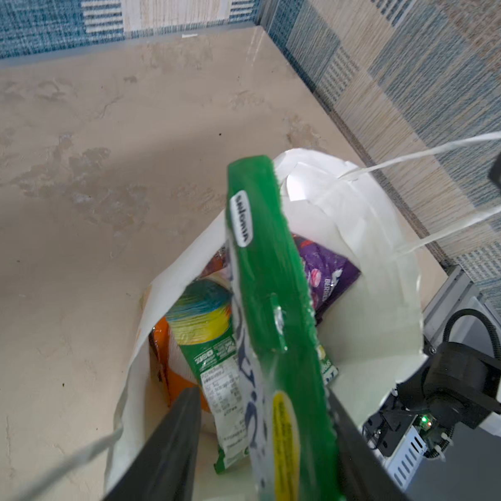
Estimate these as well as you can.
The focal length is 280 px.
Question: Suppose a laser rangefinder on the camera measures both. Which reflection returns later, the purple packet at (x=332, y=272) or the green packet at (x=290, y=399)?
Answer: the purple packet

Question: Rejecting the object shown higher in the frame, which of the green packet at (x=290, y=399) or the purple packet at (x=332, y=272) would be chosen?
Answer: the green packet

